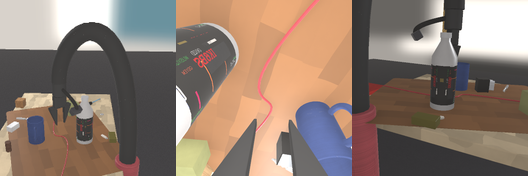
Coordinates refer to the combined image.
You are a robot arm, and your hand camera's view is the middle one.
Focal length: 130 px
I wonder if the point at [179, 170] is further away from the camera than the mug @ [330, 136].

Yes

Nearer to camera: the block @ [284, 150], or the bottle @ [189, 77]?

bottle

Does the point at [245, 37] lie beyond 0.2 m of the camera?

No

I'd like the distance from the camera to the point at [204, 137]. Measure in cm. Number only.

29.9

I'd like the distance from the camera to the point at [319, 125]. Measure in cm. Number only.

17.5

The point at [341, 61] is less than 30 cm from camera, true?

Yes

